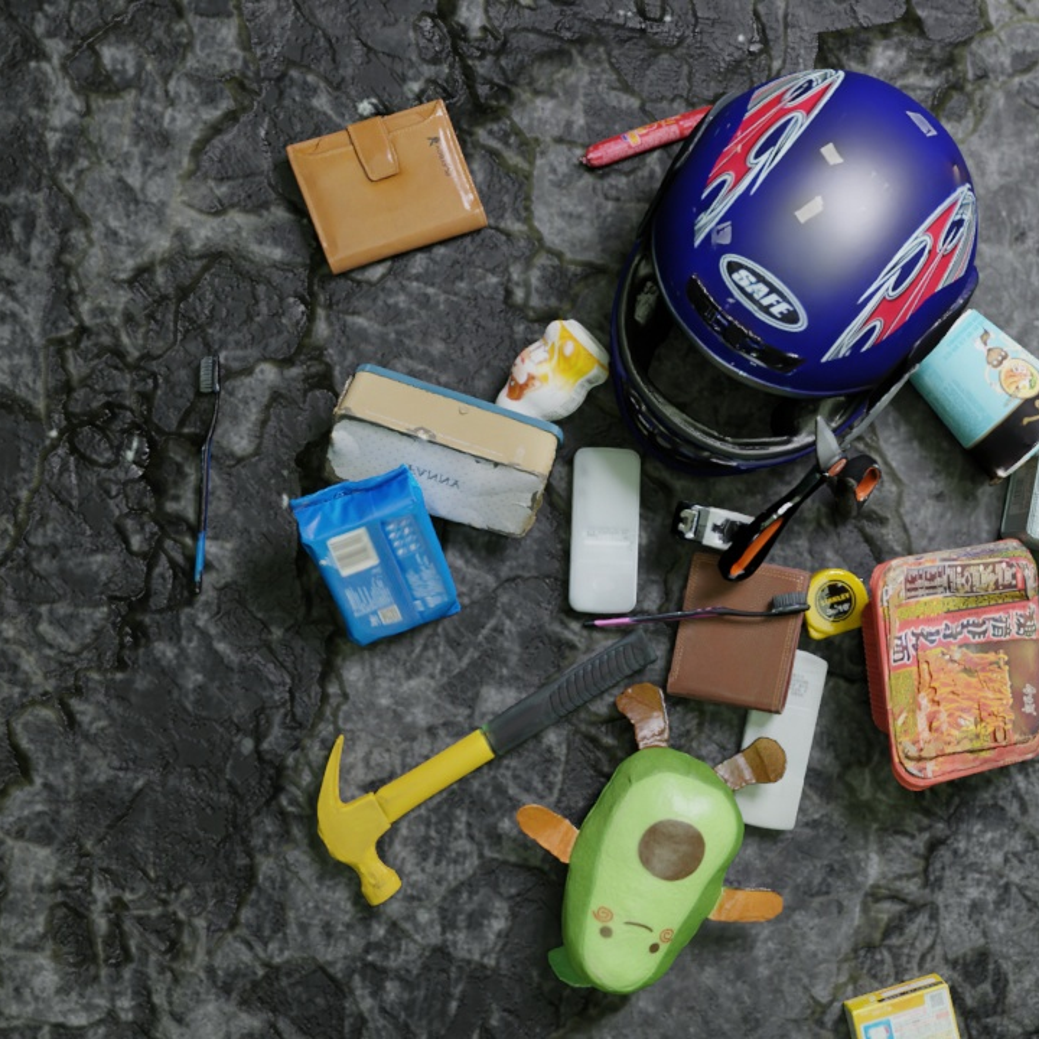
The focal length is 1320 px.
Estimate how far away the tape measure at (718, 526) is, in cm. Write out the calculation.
Endpoints: (677, 506), (749, 524)
Physical size ≈ 6.1 cm
Size in pixels = √((749 - 677)² + (524 - 506)²) = 74 px
Depth = focal length · physical size / size in pixels = 1320 · 6.1 / 74 = 108.8 cm
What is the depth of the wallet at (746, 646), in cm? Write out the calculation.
Endpoints: (767, 565), (741, 707)
Physical size ≈ 11.9 cm
Size in pixels = √((767 - 741)² + (707 - 565)²) = 144 px
Depth = focal length · physical size / size in pixels = 1320 · 11.9 / 144 = 109.1 cm
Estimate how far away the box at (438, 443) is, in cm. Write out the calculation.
Endpoints: (333, 414), (546, 486)
Physical size ≈ 17.4 cm
Size in pixels = √((546 - 333)² + (486 - 414)²) = 225 px
Depth = focal length · physical size / size in pixels = 1320 · 17.4 / 225 = 102.1 cm
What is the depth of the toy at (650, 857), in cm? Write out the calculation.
Endpoints: (643, 682), (643, 989)
Physical size ≈ 24.6 cm
Size in pixels = 989 - 682 = 307 px
Depth = focal length · physical size / size in pixels = 1320 · 24.6 / 307 = 105.8 cm
